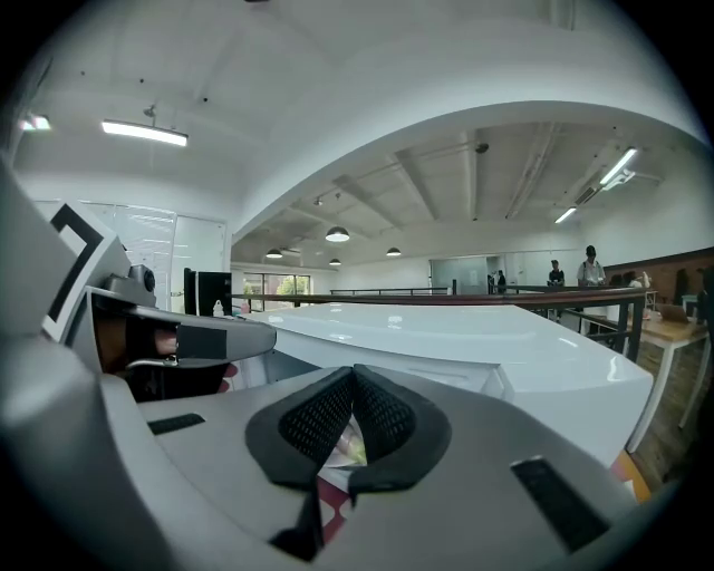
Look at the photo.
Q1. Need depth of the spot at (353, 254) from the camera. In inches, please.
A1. Around 244.3 in.

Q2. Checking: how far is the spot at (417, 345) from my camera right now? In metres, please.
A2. Looks like 0.117 m.

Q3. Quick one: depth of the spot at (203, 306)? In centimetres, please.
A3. Approximately 109.6 cm.

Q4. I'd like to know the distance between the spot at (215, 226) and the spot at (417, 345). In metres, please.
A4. approx 3.774 m

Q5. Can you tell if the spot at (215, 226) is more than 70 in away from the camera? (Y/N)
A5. Y

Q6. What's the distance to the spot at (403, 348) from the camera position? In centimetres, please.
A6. Roughly 11.6 cm.

